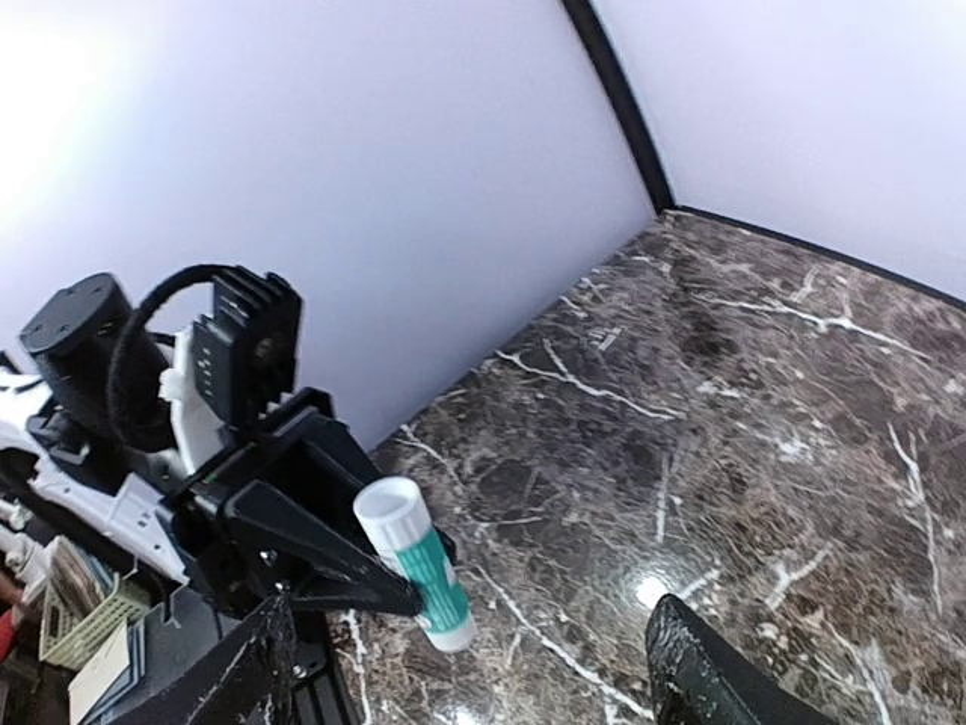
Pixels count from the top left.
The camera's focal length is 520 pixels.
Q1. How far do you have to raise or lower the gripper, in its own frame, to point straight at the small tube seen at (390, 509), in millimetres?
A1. 33 mm down.

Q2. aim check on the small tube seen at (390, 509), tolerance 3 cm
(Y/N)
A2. N.

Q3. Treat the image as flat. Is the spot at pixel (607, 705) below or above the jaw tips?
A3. Below.

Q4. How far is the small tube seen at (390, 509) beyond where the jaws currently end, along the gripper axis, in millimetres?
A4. About 72 mm.

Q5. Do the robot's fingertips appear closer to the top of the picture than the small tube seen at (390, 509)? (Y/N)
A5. N.

